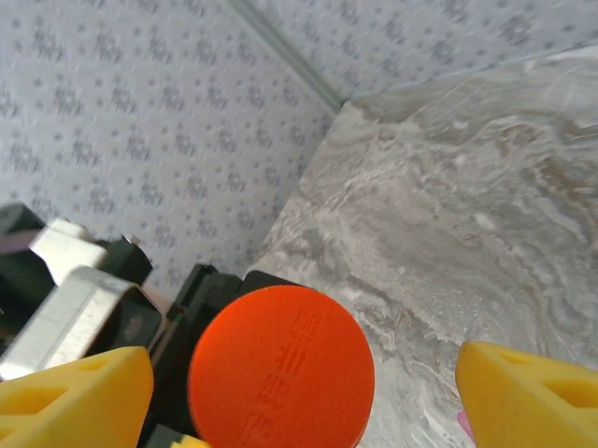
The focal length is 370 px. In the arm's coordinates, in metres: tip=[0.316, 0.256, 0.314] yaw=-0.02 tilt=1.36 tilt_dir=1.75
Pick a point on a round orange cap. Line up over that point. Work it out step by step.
Round orange cap: pixel (281, 370)
Where the gripper would land: (312, 366)
Offset right in the picture ≈ -0.007 m
Offset up in the picture ≈ -0.001 m
Picture right, in the arm's axes = (cos(yaw), sin(yaw)) = (cos(-0.02), sin(-0.02)) = (1.000, -0.020)
Picture up, in the arm's axes = (-sin(yaw), cos(yaw)) = (0.020, 1.000)
Move = offset right * picture right + offset up * picture up = -0.007 * (1.000, -0.020) + (-0.001) * (0.020, 1.000) = (-0.007, -0.001) m
New position = tip + move = (0.316, 0.256) + (-0.007, -0.001) = (0.309, 0.255) m
Distance to move = sqrt((-0.007)^2 + (-0.001)^2) = 0.007 m
Lined up before moving (within 0.02 m)? 0.007 < 0.02, so yes
